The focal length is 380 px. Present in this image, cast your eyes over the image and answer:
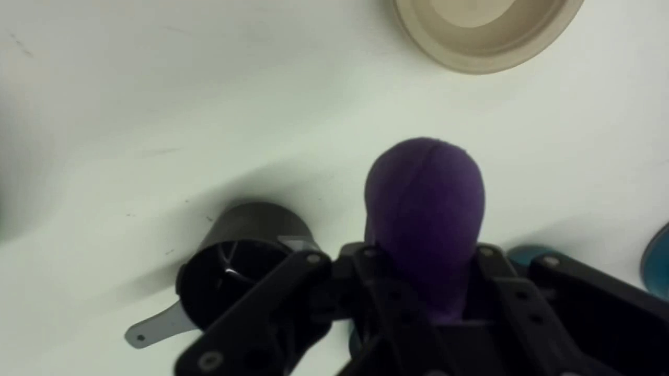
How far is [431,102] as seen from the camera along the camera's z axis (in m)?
0.357

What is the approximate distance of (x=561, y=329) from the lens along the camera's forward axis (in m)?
0.085

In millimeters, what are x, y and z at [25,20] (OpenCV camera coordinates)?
(-248, -135, 306)

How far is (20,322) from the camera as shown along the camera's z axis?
428 mm

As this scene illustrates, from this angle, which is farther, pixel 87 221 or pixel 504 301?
pixel 87 221

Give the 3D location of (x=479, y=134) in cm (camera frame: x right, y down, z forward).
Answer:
(13.9, -5.3, 37.3)

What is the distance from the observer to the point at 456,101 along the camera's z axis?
1.174 ft

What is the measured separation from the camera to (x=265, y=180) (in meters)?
0.377

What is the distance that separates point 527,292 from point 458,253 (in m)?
0.032

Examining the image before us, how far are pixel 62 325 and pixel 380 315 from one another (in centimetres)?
48.5

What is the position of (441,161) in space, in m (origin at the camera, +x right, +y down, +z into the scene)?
(0.037, -0.010, 0.133)

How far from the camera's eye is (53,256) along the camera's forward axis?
396 mm

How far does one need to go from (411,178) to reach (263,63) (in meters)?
0.244

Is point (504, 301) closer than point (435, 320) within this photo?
Yes

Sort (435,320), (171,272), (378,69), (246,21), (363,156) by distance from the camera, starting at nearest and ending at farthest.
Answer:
(435,320) → (246,21) → (378,69) → (363,156) → (171,272)

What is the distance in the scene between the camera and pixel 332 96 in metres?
0.349

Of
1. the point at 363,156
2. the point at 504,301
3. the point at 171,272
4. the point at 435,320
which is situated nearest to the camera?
the point at 504,301

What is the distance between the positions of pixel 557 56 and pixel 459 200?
0.973ft

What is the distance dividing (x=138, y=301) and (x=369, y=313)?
16.15 inches

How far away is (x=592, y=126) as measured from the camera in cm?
37.7

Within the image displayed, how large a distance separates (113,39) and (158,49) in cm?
3.5

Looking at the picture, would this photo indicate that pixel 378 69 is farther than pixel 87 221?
No

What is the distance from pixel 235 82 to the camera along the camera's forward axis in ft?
1.108
